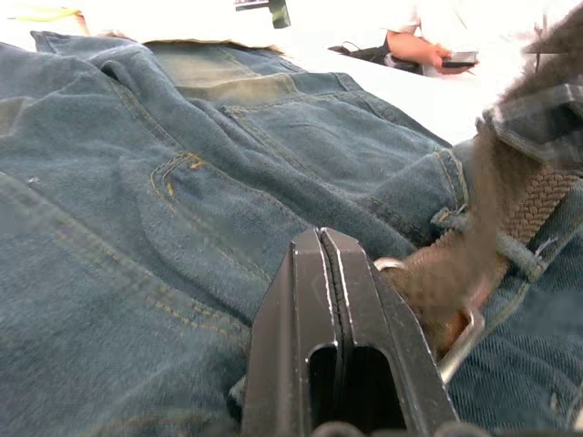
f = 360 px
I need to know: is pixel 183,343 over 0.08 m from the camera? Yes.
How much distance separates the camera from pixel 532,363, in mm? Around 132 mm.
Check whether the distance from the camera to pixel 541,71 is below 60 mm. No.
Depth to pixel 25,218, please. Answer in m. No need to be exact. Around 0.16 m.
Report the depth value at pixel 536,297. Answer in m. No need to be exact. Around 0.16 m.
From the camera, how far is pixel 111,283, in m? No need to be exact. Around 0.14 m.
